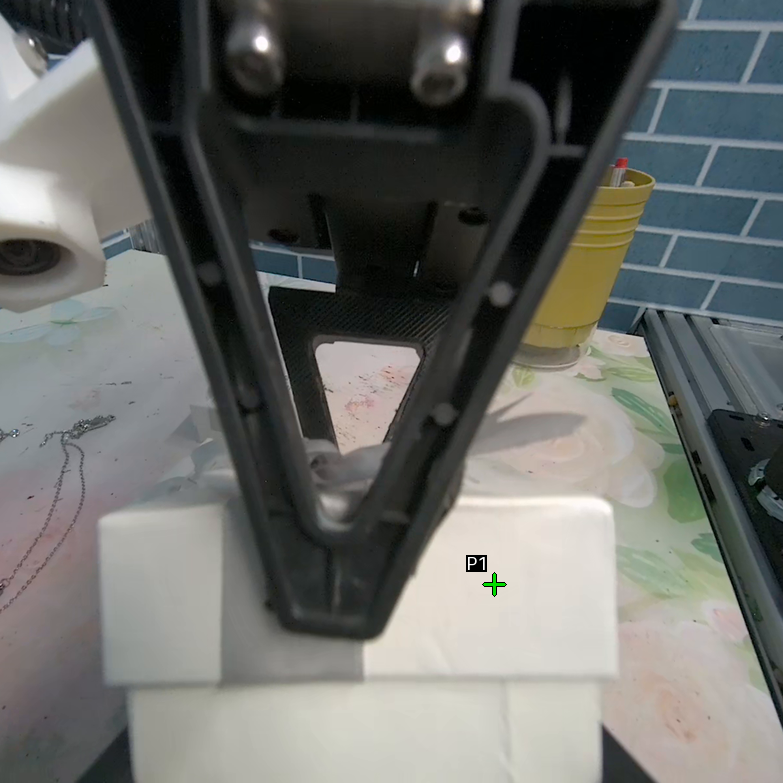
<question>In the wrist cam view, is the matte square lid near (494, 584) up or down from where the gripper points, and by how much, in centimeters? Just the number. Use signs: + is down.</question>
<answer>-4.0</answer>
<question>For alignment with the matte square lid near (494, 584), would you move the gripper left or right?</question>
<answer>right</answer>
